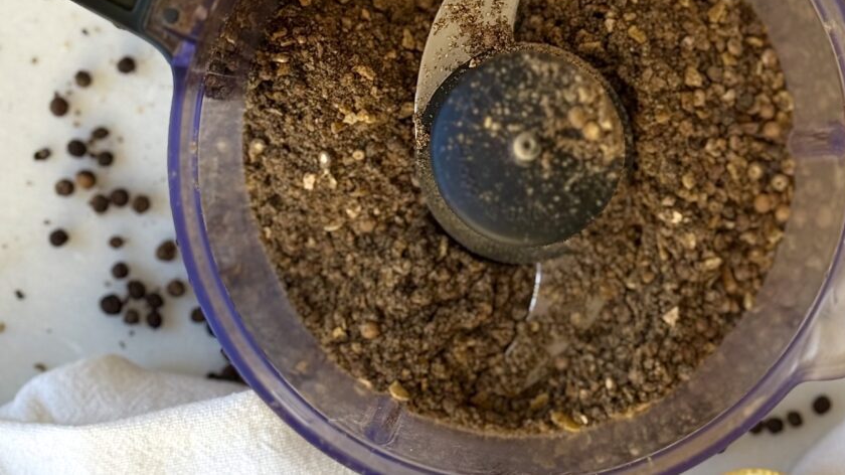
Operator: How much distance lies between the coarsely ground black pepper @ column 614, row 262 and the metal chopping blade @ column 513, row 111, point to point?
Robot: roughly 38 mm
